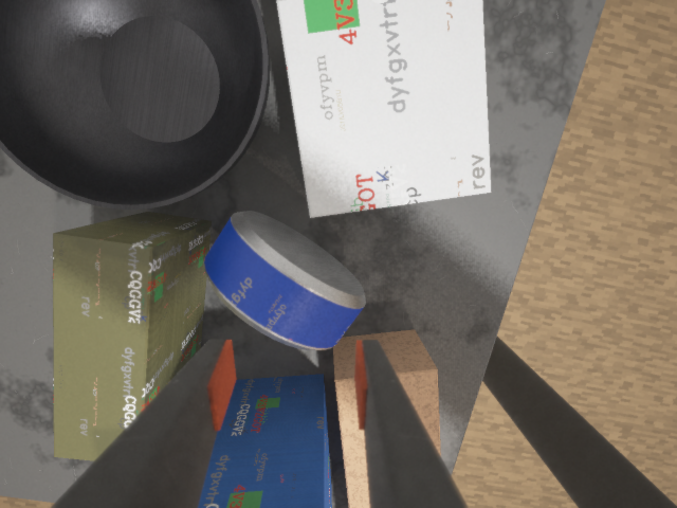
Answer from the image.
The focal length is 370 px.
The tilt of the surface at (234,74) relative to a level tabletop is 35 deg.
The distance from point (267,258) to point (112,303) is 2.7 inches.
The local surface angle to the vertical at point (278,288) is 86 deg.
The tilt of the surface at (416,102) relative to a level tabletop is 0 deg.
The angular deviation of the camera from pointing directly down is 13 deg.
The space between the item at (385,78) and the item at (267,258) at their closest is 0.7 inches.
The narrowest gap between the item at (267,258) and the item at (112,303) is 0.4 inches.
